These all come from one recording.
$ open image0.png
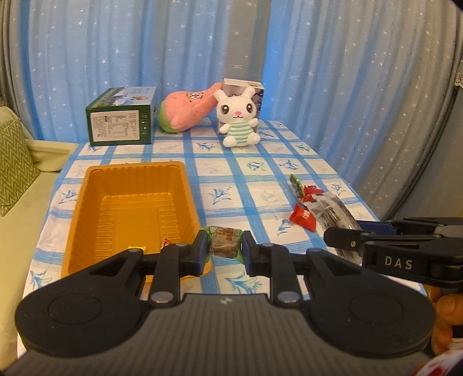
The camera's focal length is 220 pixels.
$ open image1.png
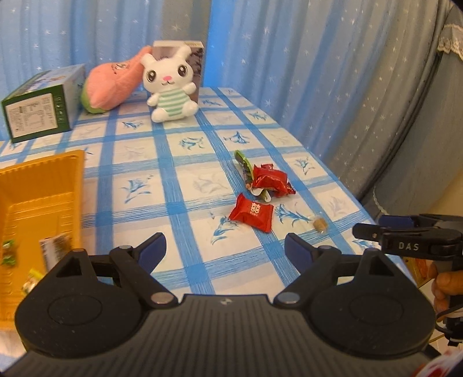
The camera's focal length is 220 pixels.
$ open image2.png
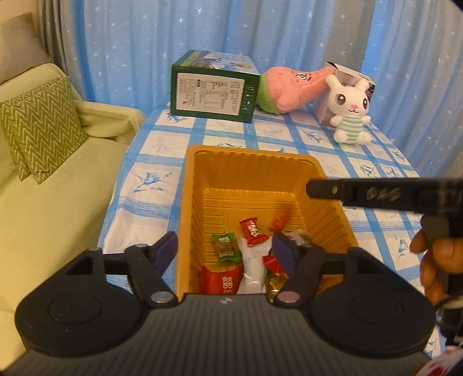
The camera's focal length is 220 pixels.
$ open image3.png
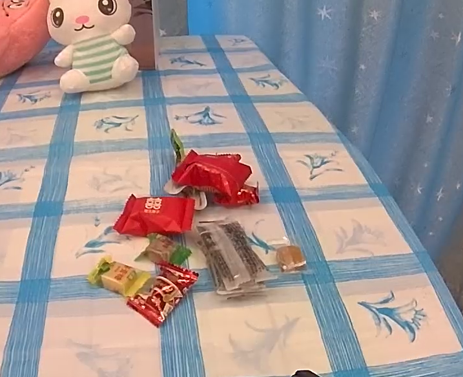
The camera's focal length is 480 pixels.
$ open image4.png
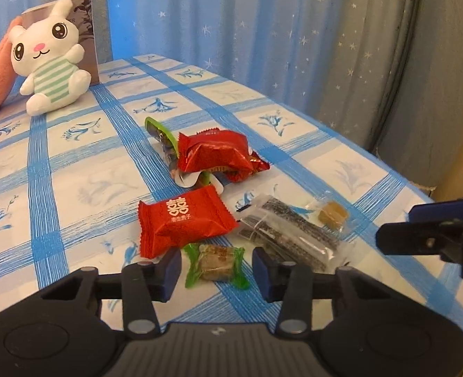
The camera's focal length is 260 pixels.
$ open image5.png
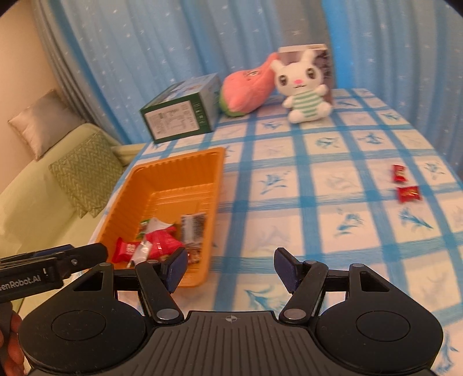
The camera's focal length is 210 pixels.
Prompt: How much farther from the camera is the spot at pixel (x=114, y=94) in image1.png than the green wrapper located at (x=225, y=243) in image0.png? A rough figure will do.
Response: 345 millimetres.

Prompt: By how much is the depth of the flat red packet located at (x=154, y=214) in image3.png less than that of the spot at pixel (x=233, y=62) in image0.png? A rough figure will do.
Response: 336 millimetres.

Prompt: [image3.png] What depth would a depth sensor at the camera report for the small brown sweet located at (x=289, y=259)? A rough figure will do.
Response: 407 millimetres.

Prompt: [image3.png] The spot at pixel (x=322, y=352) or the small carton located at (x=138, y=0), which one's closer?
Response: The spot at pixel (x=322, y=352).

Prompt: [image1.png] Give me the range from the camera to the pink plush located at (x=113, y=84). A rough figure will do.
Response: 463 millimetres.

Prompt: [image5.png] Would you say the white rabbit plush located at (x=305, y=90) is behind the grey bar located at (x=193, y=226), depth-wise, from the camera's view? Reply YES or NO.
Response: YES.

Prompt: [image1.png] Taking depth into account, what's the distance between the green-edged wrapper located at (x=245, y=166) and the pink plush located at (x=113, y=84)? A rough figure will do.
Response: 404 millimetres.

